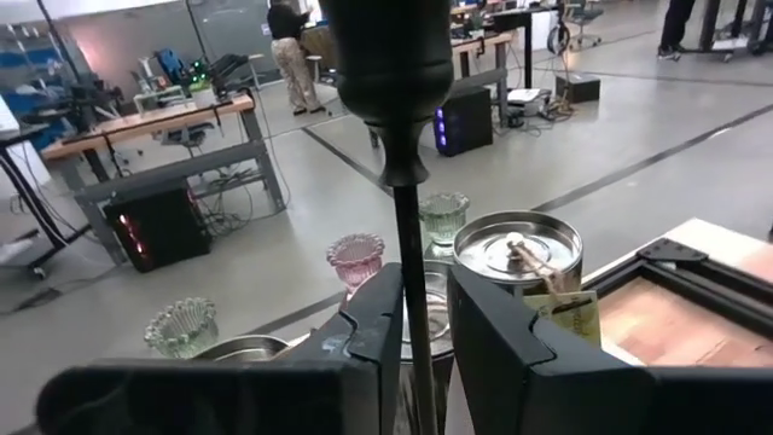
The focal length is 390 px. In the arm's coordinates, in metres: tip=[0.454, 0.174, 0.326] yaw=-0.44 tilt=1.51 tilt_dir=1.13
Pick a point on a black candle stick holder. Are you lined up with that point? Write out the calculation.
Black candle stick holder: pixel (394, 85)
Going straight down, the gripper lands at: (425, 288)
Error right in the image ≈ -0.004 m
Error up in the image ≈ -0.006 m (as if seen from straight overhead; perspective puts the point's pixel above the landing spot)
Image right, in the arm's axes = (cos(yaw), sin(yaw)) = (cos(-0.44), sin(-0.44)) = (0.905, -0.426)
Image up, in the arm's axes = (-sin(yaw), cos(yaw)) = (0.426, 0.905)
Move = error right × image right + error up × image up = -0.004 × (0.905, -0.426) + (-0.006) × (0.426, 0.905) = (-0.006, -0.004) m
Target = tip + move = (0.454, 0.174) + (-0.006, -0.004) = (0.448, 0.170) m
Distance to move = √((-0.006)² + (-0.004)²) = 0.007 m
Lined up (within 0.02 m)? 0.007 < 0.02, so yes
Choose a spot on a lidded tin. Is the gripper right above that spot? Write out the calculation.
Lidded tin: pixel (521, 255)
Going straight down, the gripper lands at: (425, 288)
Error right in the image ≈ 0.064 m
Error up in the image ≈ 0.114 m
Image right, in the arm's axes = (cos(yaw), sin(yaw)) = (cos(-0.44), sin(-0.44)) = (0.905, -0.426)
Image up, in the arm's axes = (-sin(yaw), cos(yaw)) = (0.426, 0.905)
Move = error right × image right + error up × image up = 0.064 × (0.905, -0.426) + 0.114 × (0.426, 0.905) = (0.106, 0.076) m
Target = tip + move = (0.454, 0.174) + (0.106, 0.076) = (0.560, 0.250) m
Distance to move = √(0.106² + 0.076²) = 0.130 m
Lined up (within 0.02 m)? 0.130 ≥ 0.02, so no
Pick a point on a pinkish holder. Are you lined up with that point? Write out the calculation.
Pinkish holder: pixel (356, 261)
Going straight down, the gripper lands at: (425, 288)
Error right in the image ≈ -0.037 m
Error up in the image ≈ 0.133 m
Image right, in the arm's axes = (cos(yaw), sin(yaw)) = (cos(-0.44), sin(-0.44)) = (0.905, -0.426)
Image up, in the arm's axes = (-sin(yaw), cos(yaw)) = (0.426, 0.905)
Move = error right × image right + error up × image up = -0.037 × (0.905, -0.426) + 0.133 × (0.426, 0.905) = (0.023, 0.136) m
Target = tip + move = (0.454, 0.174) + (0.023, 0.136) = (0.477, 0.310) m
Distance to move = √(0.023² + 0.136²) = 0.138 m
Lined up (within 0.02 m)? 0.138 ≥ 0.02, so no
